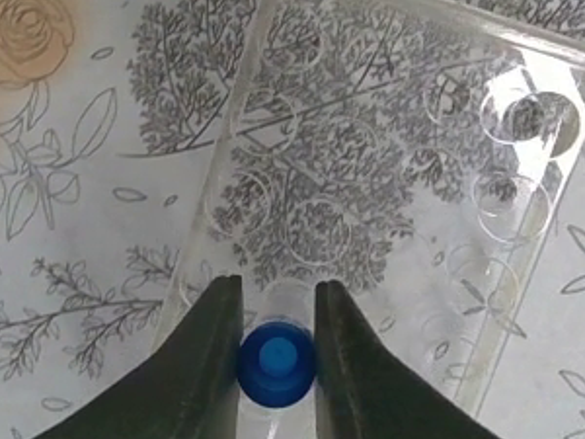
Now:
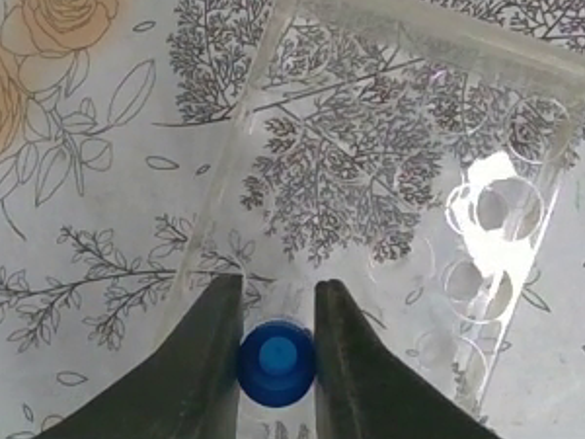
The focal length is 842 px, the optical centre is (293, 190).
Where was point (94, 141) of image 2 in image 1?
[60, 174]
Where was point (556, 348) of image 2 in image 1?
[532, 373]
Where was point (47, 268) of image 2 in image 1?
[24, 299]
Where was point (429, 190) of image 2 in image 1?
[402, 218]
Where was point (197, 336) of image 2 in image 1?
on the gripper
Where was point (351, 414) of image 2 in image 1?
on the gripper
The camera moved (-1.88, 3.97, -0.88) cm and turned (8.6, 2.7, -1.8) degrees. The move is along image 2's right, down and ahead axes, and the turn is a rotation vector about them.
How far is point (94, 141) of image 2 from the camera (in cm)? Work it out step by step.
Match in image 1: (60, 174)
Lens distortion: small
With the camera's turn undone = (60, 174) rotated by (-8.6, -2.7, 1.8) degrees = (13, 294)
Parallax in y = 294 - 141 = 153 px
Pixels from centre = 294 - 190 = 104 px
Depth = (focal length * move down - pixels from centre * move ahead) / parallax = (842 * 3.97 - 104 * (-0.88)) / 153 = (3342.74 - (-91.52)) / 153 = 3434.26 / 153 = 22.4 cm
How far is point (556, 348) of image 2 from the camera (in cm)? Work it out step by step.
Match in image 1: (532, 373)
Lens distortion: small
With the camera's turn undone = (532, 373) rotated by (-8.6, -2.7, 1.8) degrees = (491, 515)
Parallax in y = 515 - 348 = 167 px
Pixels from centre = 515 - 190 = 325 px
Depth = (focal length * move down - pixels from centre * move ahead) / parallax = (842 * 3.97 - 325 * (-0.88)) / 167 = (3342.74 - (-286)) / 167 = 3628.74 / 167 = 21.7 cm
